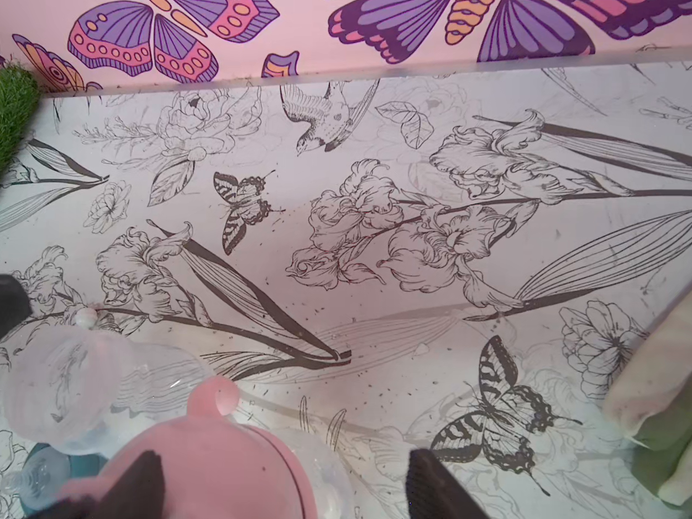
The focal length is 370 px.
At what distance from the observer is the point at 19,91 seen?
0.43 metres

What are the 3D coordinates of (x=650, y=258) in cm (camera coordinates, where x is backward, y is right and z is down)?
(-29.8, 20.6, 0.0)

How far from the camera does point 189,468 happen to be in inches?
4.13

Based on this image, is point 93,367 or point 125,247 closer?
point 93,367

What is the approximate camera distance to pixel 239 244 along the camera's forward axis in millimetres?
341

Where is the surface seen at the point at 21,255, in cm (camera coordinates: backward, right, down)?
(-36.8, -36.9, -0.5)

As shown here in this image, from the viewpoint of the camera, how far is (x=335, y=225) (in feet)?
1.11

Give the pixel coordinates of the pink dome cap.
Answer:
(223,487)

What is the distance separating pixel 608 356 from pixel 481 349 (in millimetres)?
74

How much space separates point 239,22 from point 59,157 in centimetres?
27.9

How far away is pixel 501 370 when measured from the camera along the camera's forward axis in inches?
10.82

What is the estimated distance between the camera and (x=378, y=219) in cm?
33.5

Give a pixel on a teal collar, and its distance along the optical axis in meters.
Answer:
[50, 478], 0.239 meters

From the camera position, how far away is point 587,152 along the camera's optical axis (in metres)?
0.34

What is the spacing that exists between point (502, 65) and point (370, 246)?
22.8 centimetres

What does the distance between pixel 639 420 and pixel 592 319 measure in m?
0.06

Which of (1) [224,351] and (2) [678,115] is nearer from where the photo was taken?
(1) [224,351]

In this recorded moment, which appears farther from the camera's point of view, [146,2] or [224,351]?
[146,2]

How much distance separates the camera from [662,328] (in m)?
0.27
